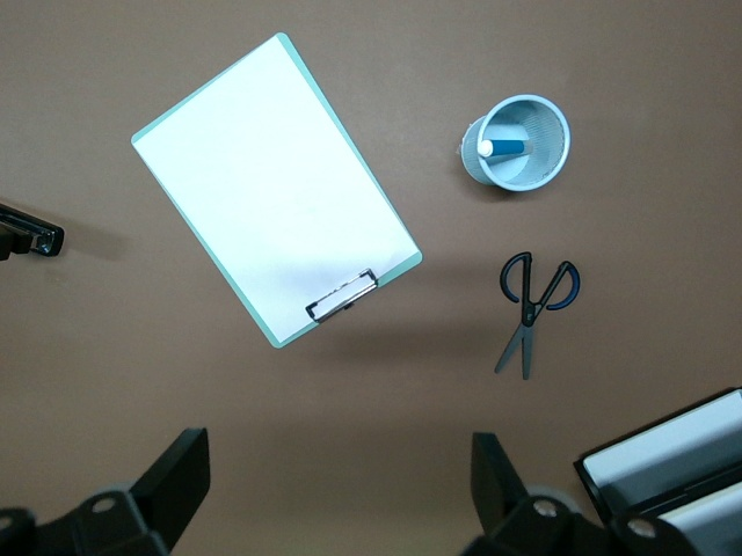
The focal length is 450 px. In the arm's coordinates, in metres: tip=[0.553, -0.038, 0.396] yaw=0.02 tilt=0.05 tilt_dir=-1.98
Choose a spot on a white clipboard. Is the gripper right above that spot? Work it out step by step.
White clipboard: pixel (253, 156)
Where the gripper would land: (368, 277)
Gap right in the picture ~ -0.134 m
Gap up in the picture ~ 0.146 m
Picture right, in the arm's axes = (cos(yaw), sin(yaw)) = (cos(0.02), sin(0.02)) = (1.000, 0.020)
Picture up, in the arm's axes = (-sin(yaw), cos(yaw)) = (-0.020, 1.000)
Move = gap right * picture right + gap up * picture up = -0.134 * (1.000, 0.020) + 0.146 * (-0.020, 1.000) = (-0.137, 0.143) m
Goal = tip + move = (0.553, -0.038) + (-0.137, 0.143) = (0.416, 0.105) m
Distance to move = sqrt((-0.137)**2 + 0.143**2) = 0.198 m
Lined up (within 0.02 m)? 0.198 >= 0.02, so no
